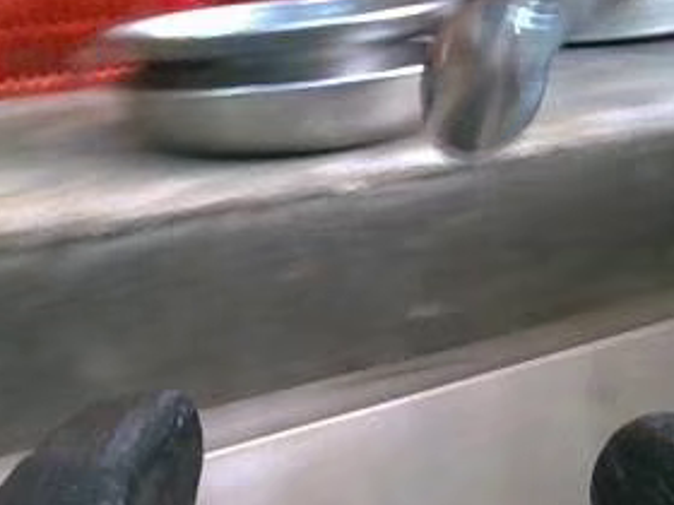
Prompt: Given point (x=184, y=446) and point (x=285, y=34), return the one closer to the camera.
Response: Of the two, point (x=184, y=446) and point (x=285, y=34), the one nearest the camera is point (x=184, y=446).

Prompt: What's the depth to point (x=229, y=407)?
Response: Relative to the camera, point (x=229, y=407) sits at a depth of 35.9 centimetres.

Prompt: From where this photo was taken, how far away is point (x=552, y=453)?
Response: From the viewpoint of this photo, point (x=552, y=453) is 43.1 centimetres away.

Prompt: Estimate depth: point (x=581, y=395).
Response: Point (x=581, y=395) has a depth from the camera of 42.8 centimetres.

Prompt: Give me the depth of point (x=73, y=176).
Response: The estimated depth of point (x=73, y=176) from the camera is 39.4 centimetres.

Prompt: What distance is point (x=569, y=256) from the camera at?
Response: The camera's distance to point (x=569, y=256) comes out to 40.5 centimetres.

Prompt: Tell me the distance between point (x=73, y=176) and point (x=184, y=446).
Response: As the crow flies, point (x=73, y=176) to point (x=184, y=446) is 31.7 centimetres.

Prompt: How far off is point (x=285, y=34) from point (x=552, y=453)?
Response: Between point (x=552, y=453) and point (x=285, y=34), the distance is 21.3 centimetres.

